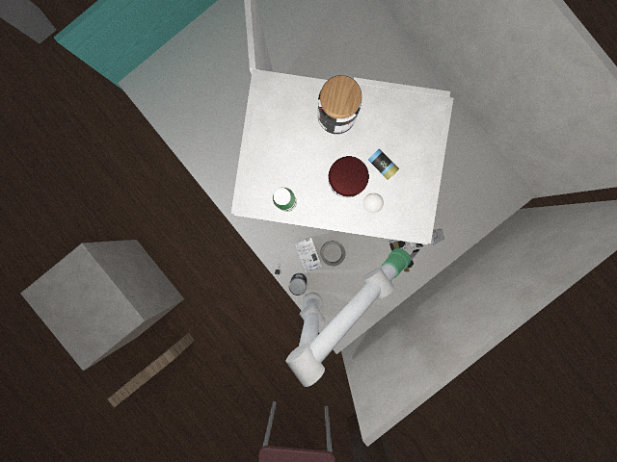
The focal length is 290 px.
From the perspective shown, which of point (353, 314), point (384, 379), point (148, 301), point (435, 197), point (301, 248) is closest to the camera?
point (435, 197)

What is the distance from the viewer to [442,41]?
1047 millimetres

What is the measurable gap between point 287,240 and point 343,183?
62.5cm

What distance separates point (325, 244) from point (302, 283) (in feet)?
0.590

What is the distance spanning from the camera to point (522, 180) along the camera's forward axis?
1.174 metres

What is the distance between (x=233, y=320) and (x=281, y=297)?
0.388 metres

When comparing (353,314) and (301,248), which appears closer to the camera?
(353,314)

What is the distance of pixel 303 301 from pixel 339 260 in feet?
0.726

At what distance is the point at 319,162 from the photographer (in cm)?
63.3

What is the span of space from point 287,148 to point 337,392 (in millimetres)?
2021

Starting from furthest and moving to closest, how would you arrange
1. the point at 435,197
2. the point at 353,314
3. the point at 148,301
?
the point at 148,301, the point at 353,314, the point at 435,197

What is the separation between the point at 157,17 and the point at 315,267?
3.611 feet

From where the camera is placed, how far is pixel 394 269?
86.0 cm

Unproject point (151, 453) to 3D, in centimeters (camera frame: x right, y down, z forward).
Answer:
(-115.3, 164.2, 212.8)

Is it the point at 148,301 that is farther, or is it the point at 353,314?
the point at 148,301

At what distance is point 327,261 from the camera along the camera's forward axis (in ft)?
3.734

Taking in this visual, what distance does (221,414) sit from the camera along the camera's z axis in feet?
6.952

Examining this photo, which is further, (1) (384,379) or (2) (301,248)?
(2) (301,248)

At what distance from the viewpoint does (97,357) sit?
5.281 feet

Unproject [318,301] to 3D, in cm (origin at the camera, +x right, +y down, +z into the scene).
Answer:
(4.0, 28.3, 115.3)

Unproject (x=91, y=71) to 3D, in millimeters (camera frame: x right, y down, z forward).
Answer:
(-1582, -1161, 2104)

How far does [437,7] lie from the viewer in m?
0.970

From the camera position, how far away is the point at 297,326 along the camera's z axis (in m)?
2.106
